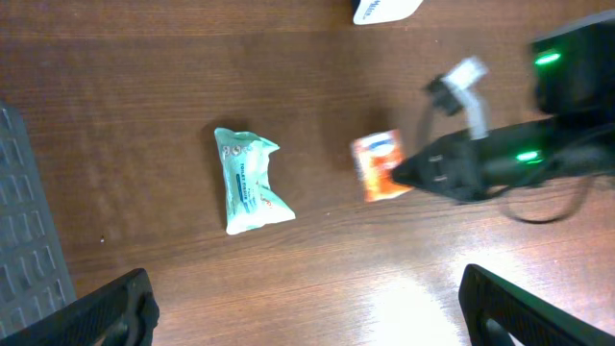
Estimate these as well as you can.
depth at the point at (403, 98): 17 in
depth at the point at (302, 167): 16 in
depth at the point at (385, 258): 17 in
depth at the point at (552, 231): 20 in
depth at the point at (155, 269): 15 in
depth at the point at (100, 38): 14 in
